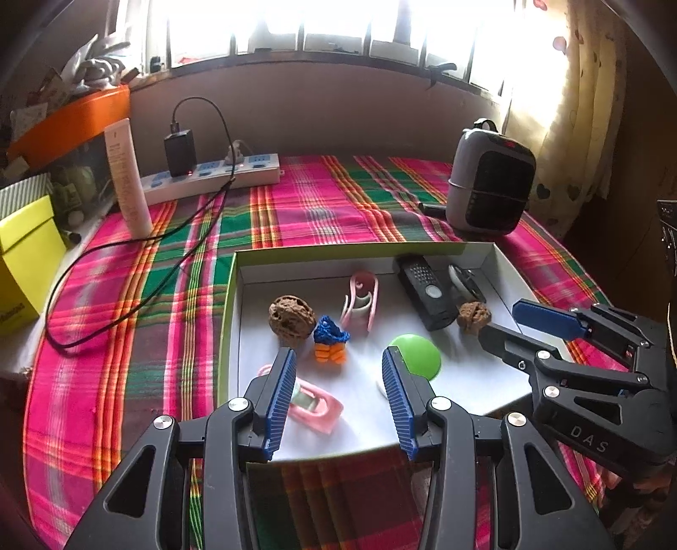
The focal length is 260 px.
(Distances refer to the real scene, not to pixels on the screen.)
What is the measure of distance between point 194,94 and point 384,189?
1.403 feet

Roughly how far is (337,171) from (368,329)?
0.314 meters

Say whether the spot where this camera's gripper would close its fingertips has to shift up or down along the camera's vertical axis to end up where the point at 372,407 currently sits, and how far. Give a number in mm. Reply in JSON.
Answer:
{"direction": "down", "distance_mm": 39}

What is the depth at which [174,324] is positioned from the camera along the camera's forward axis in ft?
0.579

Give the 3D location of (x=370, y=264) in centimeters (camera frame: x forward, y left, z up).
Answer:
(21.7, -2.7, 1.9)

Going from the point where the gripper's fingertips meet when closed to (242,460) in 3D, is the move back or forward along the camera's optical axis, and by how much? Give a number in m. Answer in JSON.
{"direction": "back", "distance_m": 0.067}

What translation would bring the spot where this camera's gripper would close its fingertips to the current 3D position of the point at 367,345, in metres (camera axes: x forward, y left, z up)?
(0.049, -0.021, -0.006)

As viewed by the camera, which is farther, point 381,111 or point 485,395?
point 381,111

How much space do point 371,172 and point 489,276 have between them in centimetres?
27.4

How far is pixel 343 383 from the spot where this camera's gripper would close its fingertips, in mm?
38

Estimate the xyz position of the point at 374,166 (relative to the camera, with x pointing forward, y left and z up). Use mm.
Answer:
(443, -66, 224)

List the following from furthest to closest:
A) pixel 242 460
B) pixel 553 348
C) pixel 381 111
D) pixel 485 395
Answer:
1. pixel 381 111
2. pixel 485 395
3. pixel 553 348
4. pixel 242 460

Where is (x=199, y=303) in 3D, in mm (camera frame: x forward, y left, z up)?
(191, 114, -13)

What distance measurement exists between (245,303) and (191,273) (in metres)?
0.071

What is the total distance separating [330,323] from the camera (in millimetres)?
162

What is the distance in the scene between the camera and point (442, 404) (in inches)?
2.95

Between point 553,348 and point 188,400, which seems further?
point 188,400

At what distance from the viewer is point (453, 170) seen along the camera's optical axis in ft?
0.862

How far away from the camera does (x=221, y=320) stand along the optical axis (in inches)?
7.19

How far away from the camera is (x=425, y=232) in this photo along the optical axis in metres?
0.293

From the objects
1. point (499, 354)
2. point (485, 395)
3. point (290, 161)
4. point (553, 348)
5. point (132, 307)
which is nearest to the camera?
point (553, 348)

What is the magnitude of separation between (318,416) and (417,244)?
157 mm

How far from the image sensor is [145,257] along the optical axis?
0.224 m

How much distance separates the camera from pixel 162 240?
0.248 meters

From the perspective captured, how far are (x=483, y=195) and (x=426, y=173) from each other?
0.228 m

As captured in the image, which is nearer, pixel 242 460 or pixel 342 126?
pixel 242 460

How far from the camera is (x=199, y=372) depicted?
0.500 feet
